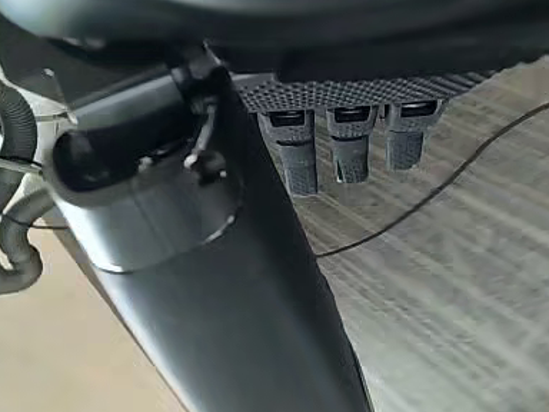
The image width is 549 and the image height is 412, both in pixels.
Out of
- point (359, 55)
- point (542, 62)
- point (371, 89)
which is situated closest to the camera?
point (359, 55)

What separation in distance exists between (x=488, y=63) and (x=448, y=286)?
0.62 m

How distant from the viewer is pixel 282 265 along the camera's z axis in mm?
73

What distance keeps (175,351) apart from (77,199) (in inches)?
1.19

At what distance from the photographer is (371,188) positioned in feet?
2.31

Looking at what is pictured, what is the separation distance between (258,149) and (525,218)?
0.59 meters

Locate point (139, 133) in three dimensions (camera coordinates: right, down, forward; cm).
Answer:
(-2.0, -1.1, 6.6)

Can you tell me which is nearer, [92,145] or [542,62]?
[92,145]

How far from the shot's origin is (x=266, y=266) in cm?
7.1

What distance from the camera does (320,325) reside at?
79 mm

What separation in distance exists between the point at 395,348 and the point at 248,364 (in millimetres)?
665

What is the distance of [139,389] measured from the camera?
3.200 feet

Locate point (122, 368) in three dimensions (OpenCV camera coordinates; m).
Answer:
(-0.352, 0.378, 1.006)

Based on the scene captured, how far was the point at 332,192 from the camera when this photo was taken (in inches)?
29.78

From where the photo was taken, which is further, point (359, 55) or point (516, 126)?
point (516, 126)

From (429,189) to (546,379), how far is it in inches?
11.56

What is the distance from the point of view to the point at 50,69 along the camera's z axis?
0.205 ft

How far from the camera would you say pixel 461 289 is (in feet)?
2.00

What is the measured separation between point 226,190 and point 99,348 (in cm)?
109.8

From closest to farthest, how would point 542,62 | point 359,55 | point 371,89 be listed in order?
point 359,55
point 371,89
point 542,62

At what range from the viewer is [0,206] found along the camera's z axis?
61.5 centimetres

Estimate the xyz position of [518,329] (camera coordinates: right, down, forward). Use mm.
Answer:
(326, 166, 561)

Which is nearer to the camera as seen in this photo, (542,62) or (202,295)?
(202,295)
